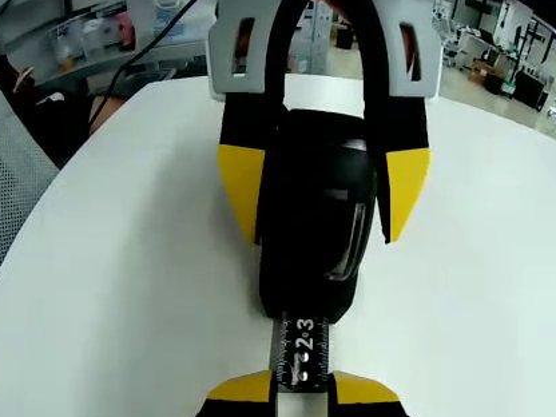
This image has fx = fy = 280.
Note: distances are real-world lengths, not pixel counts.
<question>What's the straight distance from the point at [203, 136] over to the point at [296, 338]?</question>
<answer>8.5 inches</answer>
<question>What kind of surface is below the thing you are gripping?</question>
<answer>It is a plain white tabletop.</answer>
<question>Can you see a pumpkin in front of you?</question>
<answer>No, there is no pumpkin in view.</answer>
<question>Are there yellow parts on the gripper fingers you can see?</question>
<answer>Yes, the gripper fingers have yellow parts.</answer>
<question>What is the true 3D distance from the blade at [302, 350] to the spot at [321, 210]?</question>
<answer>2.5 inches</answer>
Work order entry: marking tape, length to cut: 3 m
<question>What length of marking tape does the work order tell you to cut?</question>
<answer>3 m</answer>
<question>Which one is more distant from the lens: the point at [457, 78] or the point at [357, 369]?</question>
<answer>the point at [457, 78]</answer>
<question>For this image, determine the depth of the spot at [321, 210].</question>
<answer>4.0 inches</answer>
